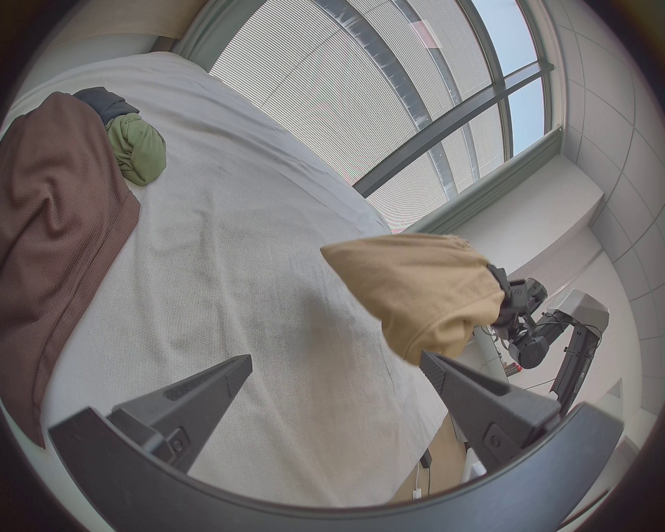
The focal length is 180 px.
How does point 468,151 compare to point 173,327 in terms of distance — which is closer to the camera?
point 173,327

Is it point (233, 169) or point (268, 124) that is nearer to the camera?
point (233, 169)

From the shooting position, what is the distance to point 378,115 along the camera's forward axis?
3.290ft

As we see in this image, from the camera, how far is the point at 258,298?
23.2cm

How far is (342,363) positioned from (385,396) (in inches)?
5.42

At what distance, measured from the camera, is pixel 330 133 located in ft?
3.48

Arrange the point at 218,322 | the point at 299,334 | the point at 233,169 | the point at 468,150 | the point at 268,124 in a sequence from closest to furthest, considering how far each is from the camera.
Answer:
the point at 218,322
the point at 299,334
the point at 233,169
the point at 268,124
the point at 468,150

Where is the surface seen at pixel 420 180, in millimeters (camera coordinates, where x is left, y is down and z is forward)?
(-793, -766, 1404)

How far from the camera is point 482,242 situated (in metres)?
1.59

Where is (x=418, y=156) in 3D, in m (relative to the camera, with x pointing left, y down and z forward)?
(-0.681, -0.857, 1.180)

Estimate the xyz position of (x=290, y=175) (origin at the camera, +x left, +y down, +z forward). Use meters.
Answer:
(0.125, -0.279, 0.505)

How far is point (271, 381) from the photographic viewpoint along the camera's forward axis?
0.597 ft

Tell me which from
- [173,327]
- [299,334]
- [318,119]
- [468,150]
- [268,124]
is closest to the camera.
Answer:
[173,327]

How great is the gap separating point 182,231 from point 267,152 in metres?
0.41

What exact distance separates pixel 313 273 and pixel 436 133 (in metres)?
1.49

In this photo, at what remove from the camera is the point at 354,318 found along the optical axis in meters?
0.38

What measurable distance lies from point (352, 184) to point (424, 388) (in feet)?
4.85

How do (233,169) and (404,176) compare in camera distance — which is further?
(404,176)

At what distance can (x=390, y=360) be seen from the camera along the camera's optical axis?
1.285 feet

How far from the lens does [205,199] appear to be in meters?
0.23

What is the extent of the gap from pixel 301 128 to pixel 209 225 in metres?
1.15

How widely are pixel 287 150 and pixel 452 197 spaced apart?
176.9 centimetres

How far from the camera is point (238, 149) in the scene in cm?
36.2
